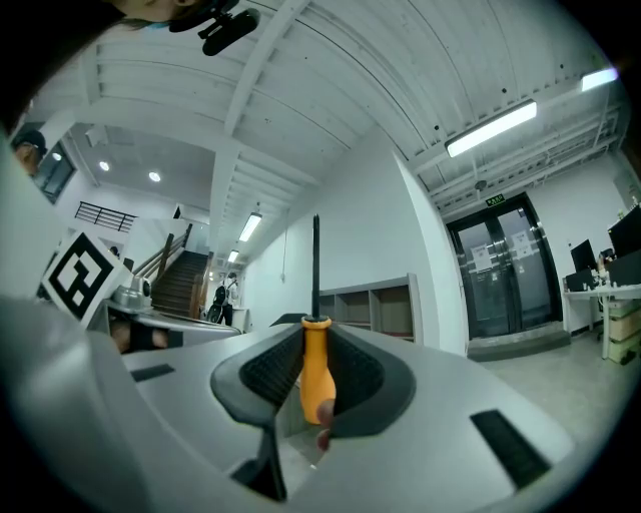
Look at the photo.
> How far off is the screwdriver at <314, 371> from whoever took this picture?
97 millimetres.
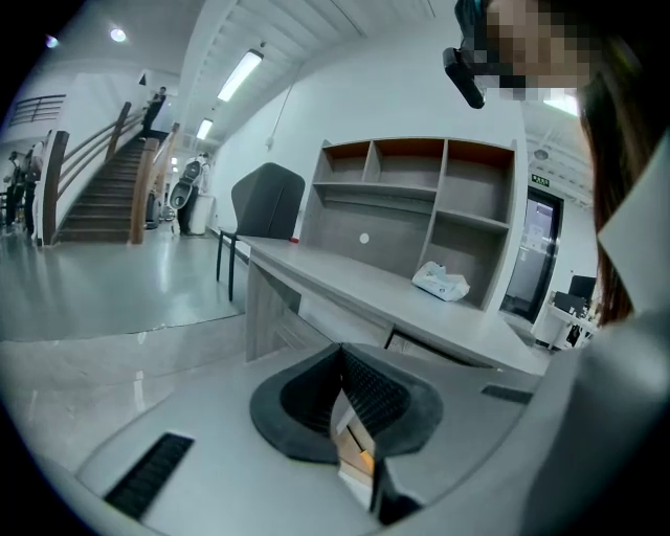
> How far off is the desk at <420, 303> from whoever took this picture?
335 millimetres.
